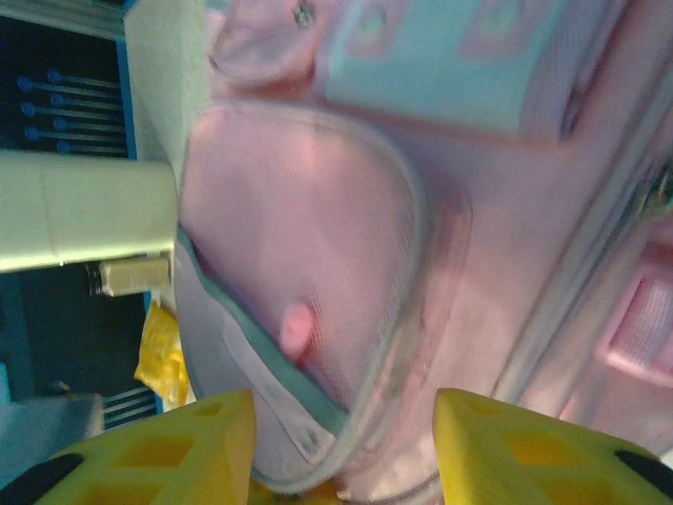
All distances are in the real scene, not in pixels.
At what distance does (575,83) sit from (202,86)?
440mm

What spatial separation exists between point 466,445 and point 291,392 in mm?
100

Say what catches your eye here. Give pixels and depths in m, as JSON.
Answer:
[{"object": "cream box", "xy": [84, 210], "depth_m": 0.481}]

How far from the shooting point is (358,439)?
0.146 meters

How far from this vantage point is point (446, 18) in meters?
0.151

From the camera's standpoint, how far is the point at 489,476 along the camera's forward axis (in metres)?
0.061

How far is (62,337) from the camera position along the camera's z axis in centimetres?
66.1

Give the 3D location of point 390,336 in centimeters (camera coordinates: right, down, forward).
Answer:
(1.8, 2.8, 14.4)

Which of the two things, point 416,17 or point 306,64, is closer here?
point 416,17

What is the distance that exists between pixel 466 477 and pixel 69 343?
0.762m

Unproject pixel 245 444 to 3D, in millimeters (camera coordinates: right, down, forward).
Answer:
(-19, 39, 84)

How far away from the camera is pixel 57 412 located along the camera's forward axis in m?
0.128

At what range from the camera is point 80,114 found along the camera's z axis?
26.10 inches

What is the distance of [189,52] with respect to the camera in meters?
0.486

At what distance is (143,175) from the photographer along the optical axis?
0.529m

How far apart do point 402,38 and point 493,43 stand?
0.042m

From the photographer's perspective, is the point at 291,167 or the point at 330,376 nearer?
the point at 330,376

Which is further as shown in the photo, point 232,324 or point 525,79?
point 232,324
